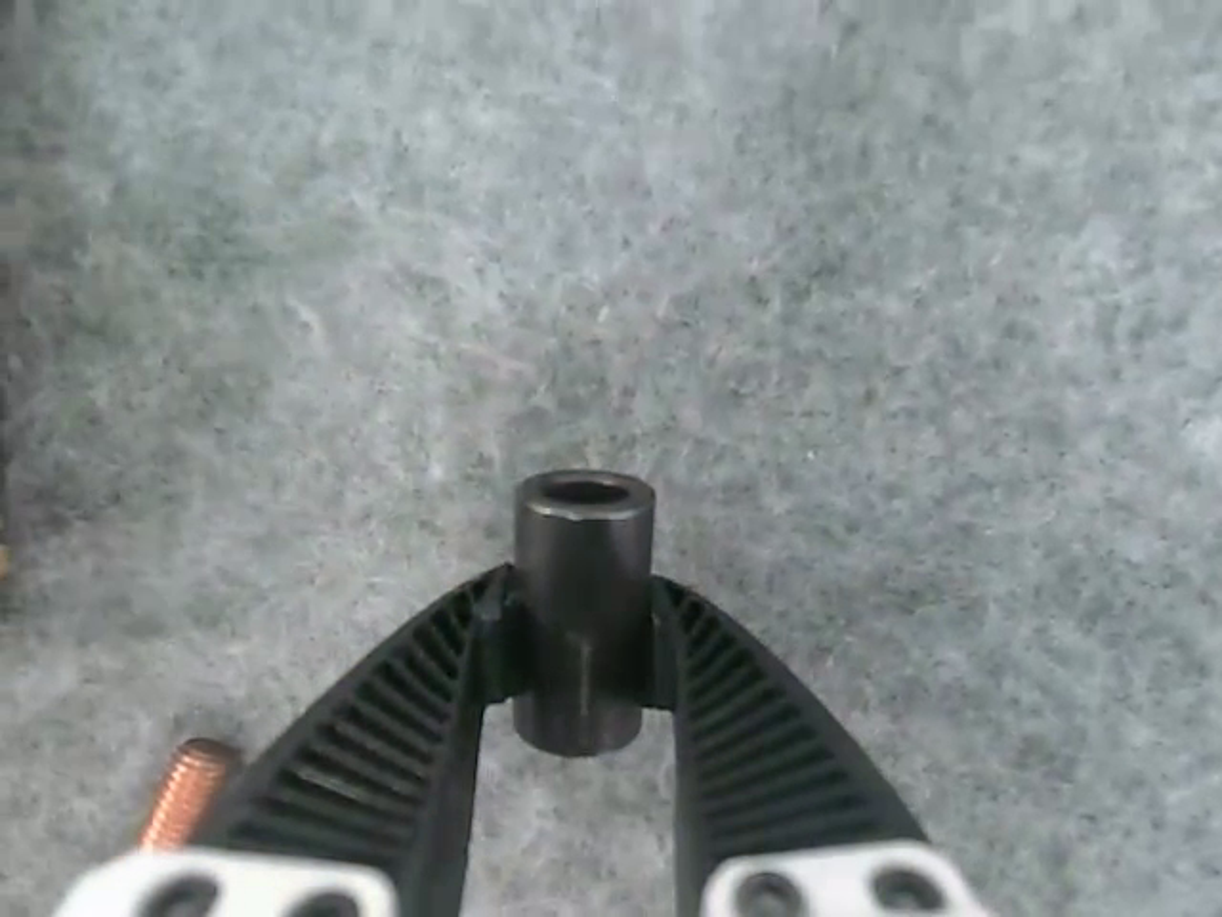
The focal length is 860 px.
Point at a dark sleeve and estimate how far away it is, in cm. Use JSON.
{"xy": [587, 526], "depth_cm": 11.3}
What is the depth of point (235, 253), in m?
0.147
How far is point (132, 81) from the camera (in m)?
0.149
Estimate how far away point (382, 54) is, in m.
0.147
